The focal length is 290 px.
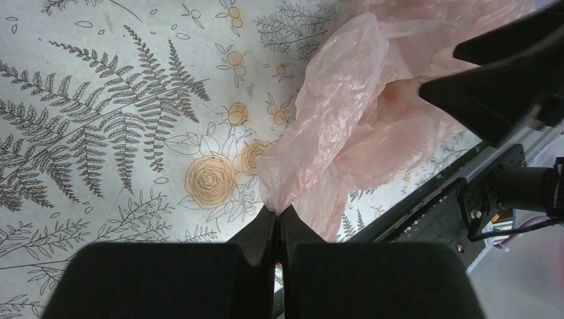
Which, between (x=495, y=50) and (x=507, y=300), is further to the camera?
(x=507, y=300)

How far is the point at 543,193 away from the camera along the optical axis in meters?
0.368

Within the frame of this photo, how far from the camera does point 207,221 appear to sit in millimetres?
217

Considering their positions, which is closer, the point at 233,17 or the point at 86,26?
the point at 86,26

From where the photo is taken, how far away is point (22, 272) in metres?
0.163

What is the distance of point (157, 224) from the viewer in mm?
199

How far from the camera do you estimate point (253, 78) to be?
0.774 ft

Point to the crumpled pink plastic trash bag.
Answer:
(346, 126)

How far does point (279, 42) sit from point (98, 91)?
0.478ft

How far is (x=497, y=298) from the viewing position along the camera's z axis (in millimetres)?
448

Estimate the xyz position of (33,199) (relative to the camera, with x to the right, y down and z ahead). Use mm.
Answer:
(-146, 21, 165)

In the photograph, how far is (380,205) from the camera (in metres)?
0.314

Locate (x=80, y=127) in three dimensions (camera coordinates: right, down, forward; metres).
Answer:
(-0.126, -0.022, 0.176)

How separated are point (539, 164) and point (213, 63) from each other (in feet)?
2.043

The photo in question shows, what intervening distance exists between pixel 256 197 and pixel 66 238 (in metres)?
0.130

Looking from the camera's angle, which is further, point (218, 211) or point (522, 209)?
point (522, 209)

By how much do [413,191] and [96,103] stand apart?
12.99 inches

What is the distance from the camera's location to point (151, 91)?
0.197 meters
